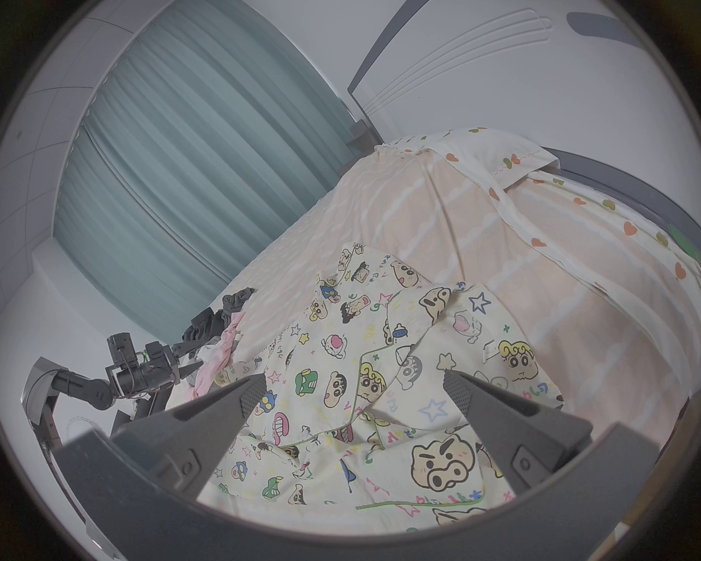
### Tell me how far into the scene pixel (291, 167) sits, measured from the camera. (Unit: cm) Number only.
125.1

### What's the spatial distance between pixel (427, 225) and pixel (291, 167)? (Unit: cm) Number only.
135.8

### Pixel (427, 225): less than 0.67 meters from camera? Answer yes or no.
yes

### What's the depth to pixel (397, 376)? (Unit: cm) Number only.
20.4

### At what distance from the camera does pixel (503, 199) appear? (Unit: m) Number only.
0.221

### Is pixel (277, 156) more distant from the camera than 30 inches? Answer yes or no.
yes

